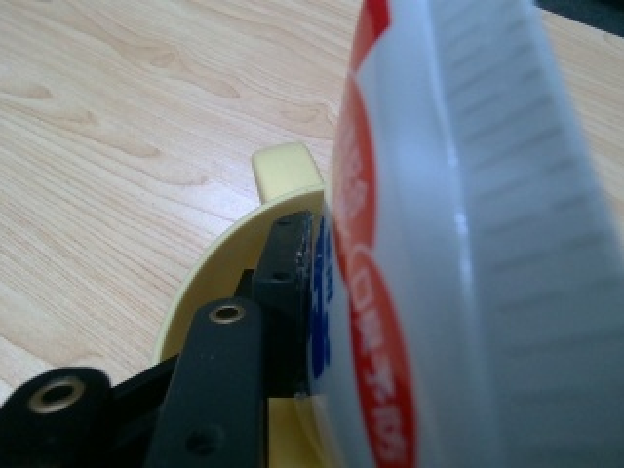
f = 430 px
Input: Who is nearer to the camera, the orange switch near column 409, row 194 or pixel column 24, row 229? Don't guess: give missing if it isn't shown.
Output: missing
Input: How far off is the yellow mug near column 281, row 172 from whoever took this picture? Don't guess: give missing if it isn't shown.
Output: The depth is 3.9 inches.
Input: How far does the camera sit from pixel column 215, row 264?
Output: Its depth is about 3.3 inches.
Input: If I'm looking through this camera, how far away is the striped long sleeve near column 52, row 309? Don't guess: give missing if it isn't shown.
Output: missing
